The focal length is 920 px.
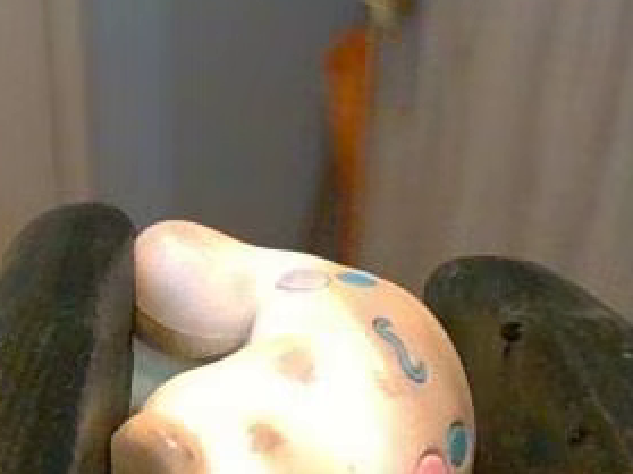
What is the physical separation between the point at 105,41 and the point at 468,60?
0.45 metres

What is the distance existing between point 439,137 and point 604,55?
212 mm

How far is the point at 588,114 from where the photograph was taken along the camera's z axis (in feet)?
2.03

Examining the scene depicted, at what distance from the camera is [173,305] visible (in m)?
0.09

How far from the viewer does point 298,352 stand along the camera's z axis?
0.09 metres

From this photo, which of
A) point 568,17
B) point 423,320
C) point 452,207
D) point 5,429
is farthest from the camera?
point 452,207

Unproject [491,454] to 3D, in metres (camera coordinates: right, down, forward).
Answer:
(0.016, 0.020, 0.088)

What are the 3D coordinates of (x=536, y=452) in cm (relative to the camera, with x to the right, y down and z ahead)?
(1.8, 1.8, 7.9)

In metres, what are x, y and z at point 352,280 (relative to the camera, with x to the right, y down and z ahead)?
(0.003, 0.004, 0.092)

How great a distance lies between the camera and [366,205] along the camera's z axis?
2.975 feet

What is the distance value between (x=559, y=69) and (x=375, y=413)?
59.6 cm

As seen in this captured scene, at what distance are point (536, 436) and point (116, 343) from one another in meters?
0.04

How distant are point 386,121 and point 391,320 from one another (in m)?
0.78

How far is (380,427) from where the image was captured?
8.0cm

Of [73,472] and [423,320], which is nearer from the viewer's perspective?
[73,472]

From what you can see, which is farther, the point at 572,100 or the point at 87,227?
the point at 572,100

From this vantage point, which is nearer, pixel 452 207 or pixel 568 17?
pixel 568 17

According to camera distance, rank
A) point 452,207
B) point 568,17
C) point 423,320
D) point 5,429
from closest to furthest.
1. point 5,429
2. point 423,320
3. point 568,17
4. point 452,207

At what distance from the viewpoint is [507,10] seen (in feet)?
2.25

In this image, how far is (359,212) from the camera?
36.34 inches

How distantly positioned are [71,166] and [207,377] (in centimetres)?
99.8

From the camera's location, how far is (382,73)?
0.85 metres

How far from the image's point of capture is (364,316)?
86 millimetres
